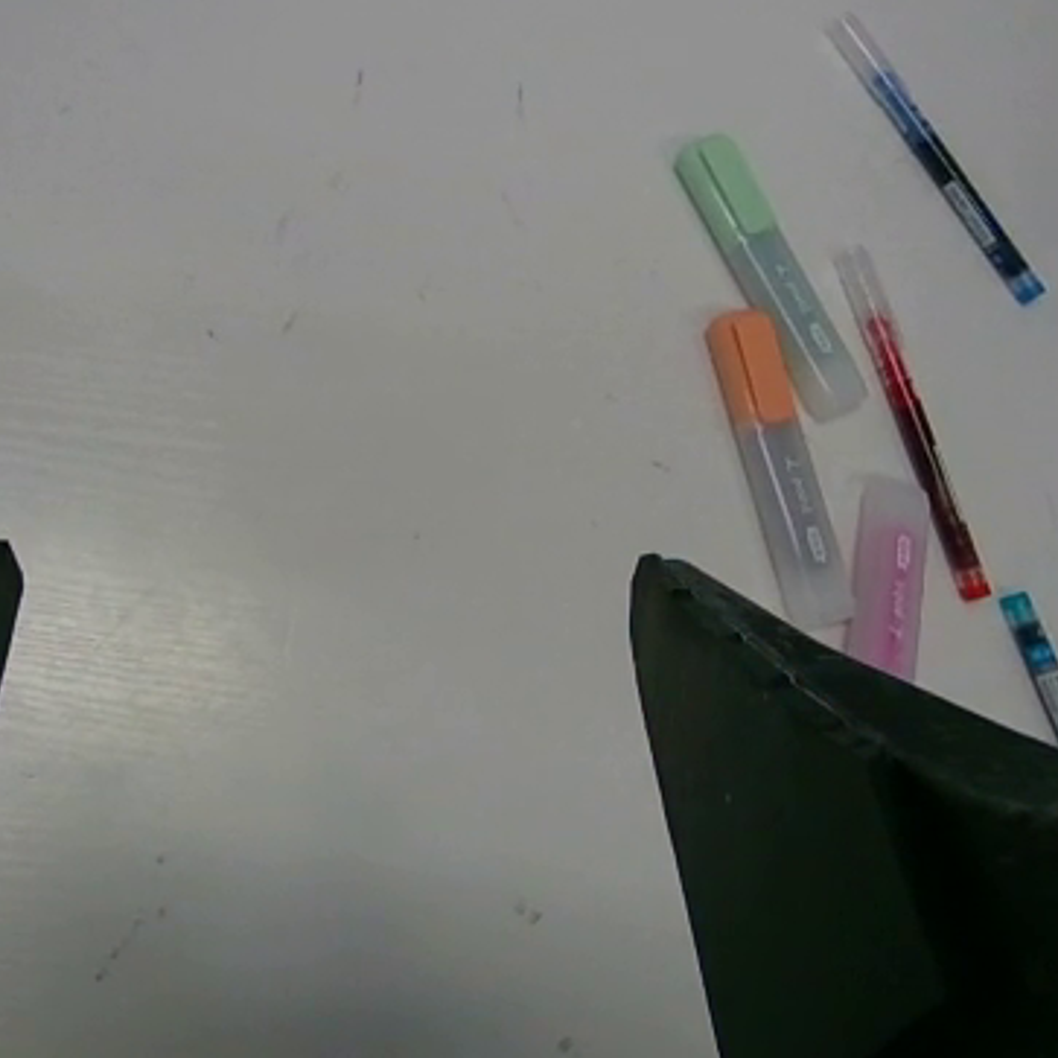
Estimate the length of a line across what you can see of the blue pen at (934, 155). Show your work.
Physical size ≈ 14.0 cm
Edge pixels: (839, 22), (1036, 297)
Size in the image = √((1036 − 839)² + (297 − 22)²) = 338 px
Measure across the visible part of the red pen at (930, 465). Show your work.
Physical size ≈ 14.0 cm
Edge pixels: (849, 249), (979, 595)
Size in the image = √((979 − 849)² + (595 − 249)²) = 370 px
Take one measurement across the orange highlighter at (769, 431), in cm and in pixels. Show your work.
Physical size ≈ 11.7 cm
Edge pixels: (734, 312), (826, 625)
Size in the image = √((826 − 734)² + (625 − 312)²) = 326 px
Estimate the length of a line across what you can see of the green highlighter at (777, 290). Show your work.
Physical size ≈ 11.6 cm
Edge pixels: (697, 142), (843, 411)
Size in the image = √((843 − 697)² + (411 − 142)²) = 306 px
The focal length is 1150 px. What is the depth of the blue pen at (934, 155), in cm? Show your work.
Depth = focal length × physical size / size in the image = 1150 × 14.0 / 338 = 47.6 cm
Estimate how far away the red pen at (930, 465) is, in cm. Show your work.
Depth = focal length × physical size / size in the image = 1150 × 14.0 / 370 = 43.5 cm
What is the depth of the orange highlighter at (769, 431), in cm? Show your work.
Depth = focal length × physical size / size in the image = 1150 × 11.7 / 326 = 41.3 cm
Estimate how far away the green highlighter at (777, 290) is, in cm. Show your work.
Depth = focal length × physical size / size in the image = 1150 × 11.6 / 306 = 43.6 cm
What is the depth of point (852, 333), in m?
0.440
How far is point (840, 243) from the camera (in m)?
0.450
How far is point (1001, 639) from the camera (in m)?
0.413
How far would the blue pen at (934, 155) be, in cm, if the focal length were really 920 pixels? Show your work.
Depth = focal length × physical size / size in the image = 920 × 14.0 / 338 = 38.1 cm
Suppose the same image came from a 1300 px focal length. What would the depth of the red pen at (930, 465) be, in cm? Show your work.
Depth = focal length × physical size / size in the image = 1300 × 14.0 / 370 = 49.2 cm
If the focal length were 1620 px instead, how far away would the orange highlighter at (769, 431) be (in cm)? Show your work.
Depth = focal length × physical size / size in the image = 1620 × 11.7 / 326 = 58.1 cm
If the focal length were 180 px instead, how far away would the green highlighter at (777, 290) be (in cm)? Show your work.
Depth = focal length × physical size / size in the image = 180 × 11.6 / 306 = 6.8 cm
